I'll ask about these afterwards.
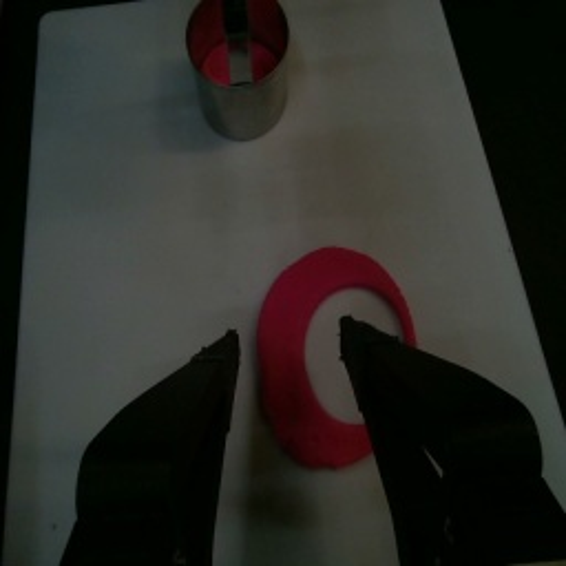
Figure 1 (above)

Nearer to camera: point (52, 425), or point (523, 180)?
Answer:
point (52, 425)
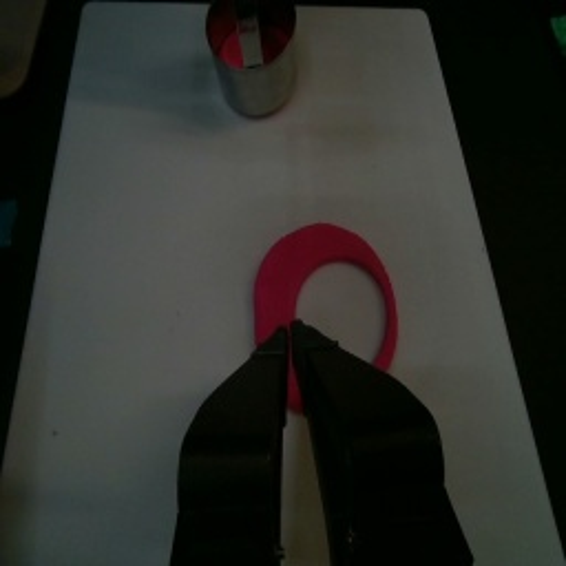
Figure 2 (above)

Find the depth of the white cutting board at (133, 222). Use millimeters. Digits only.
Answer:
215
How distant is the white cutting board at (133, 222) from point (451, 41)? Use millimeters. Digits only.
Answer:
267
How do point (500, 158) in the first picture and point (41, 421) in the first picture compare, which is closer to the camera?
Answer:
point (41, 421) in the first picture
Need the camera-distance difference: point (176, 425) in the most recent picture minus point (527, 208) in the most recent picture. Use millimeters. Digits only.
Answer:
-51
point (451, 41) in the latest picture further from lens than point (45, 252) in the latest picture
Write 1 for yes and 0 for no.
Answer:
1
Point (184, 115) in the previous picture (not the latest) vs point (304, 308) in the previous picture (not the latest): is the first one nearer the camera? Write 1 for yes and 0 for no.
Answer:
0
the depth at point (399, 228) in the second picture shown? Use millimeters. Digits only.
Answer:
221
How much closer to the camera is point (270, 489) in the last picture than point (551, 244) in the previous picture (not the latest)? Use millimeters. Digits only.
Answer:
126
